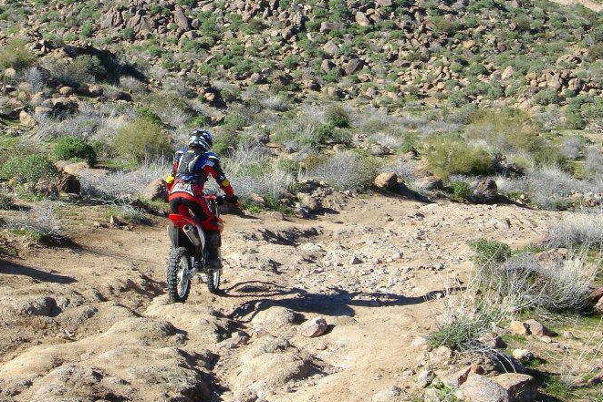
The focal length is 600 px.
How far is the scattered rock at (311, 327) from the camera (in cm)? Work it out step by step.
Endpoints: (300, 333), (328, 322)
True size ≈ 28.9 cm
Size in pixels = √((328 − 300)² + (333 − 322)²) = 30 px
Distance from the camera = focal length × true size / size in pixels = 600 × 28.9 / 30 = 578.0 cm
